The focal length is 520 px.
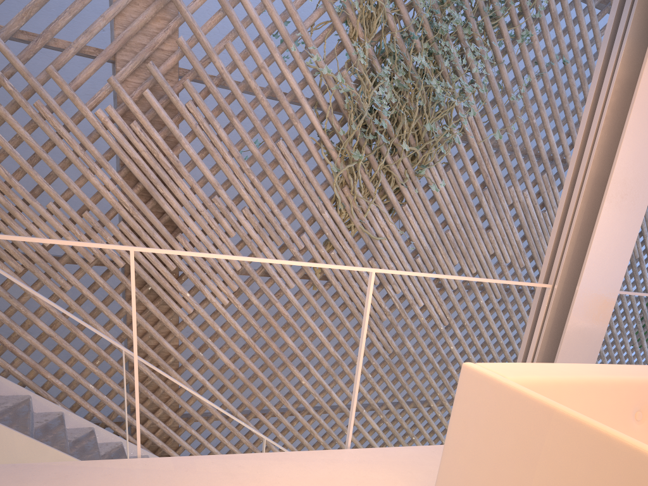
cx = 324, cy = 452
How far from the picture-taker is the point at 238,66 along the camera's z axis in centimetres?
220

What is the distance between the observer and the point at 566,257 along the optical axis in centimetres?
145

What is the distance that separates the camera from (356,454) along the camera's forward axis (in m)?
1.45

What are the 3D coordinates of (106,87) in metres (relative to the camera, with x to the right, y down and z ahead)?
(-0.87, -1.45, 2.07)

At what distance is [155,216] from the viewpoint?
236 centimetres

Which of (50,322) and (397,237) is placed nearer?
(397,237)

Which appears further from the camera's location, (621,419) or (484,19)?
(484,19)

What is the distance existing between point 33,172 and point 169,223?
1.83 feet

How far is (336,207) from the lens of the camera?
2.69 meters

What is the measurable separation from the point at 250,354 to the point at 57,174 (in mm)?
2265

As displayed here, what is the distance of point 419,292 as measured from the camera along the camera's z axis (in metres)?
3.05

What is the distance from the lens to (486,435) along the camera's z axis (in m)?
1.01

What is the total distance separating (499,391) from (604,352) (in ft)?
11.8

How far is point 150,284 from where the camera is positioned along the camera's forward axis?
2.39 meters

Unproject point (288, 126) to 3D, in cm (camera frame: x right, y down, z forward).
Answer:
(-17, -152, 242)

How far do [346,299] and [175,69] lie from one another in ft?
4.13

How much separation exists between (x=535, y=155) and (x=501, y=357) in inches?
87.9

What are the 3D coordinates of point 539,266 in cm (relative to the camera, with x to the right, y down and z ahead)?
(139, -120, 337)

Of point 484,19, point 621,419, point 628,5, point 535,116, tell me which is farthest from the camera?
point 535,116

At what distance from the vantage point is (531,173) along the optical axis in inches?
123

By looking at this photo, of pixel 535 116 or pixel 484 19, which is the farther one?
pixel 535 116

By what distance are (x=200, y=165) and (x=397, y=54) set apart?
1.08 meters

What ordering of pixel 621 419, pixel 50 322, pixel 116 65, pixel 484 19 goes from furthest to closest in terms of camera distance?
pixel 50 322
pixel 484 19
pixel 116 65
pixel 621 419
